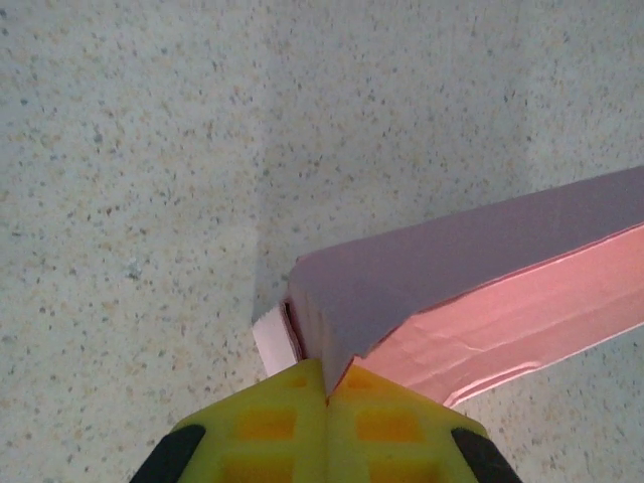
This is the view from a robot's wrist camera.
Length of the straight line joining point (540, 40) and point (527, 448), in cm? 27.7 cm.
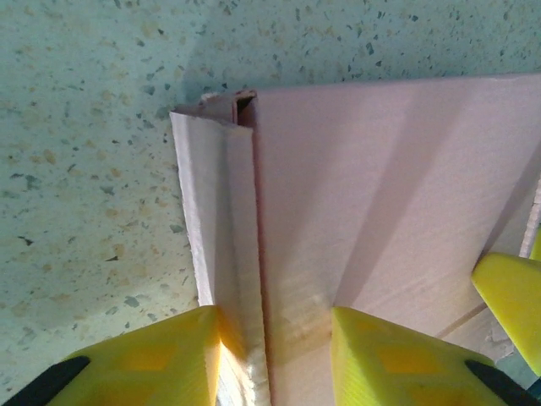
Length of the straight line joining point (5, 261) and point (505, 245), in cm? 18.2 cm.
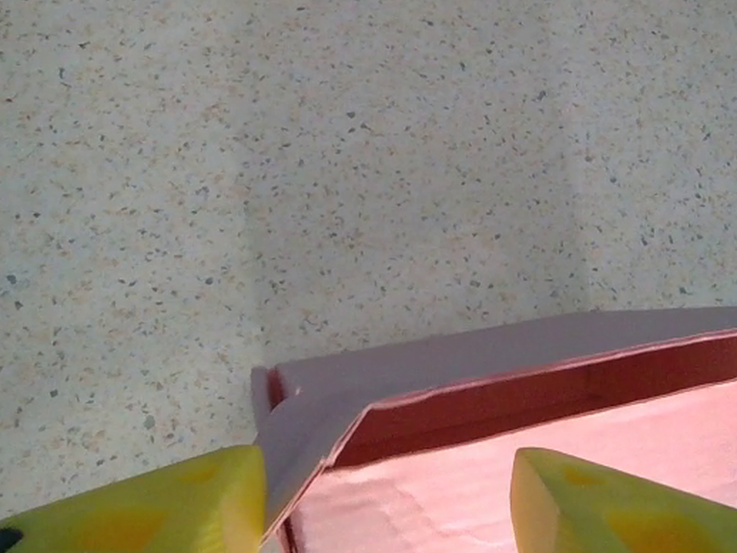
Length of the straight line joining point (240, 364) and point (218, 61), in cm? 15.3 cm.
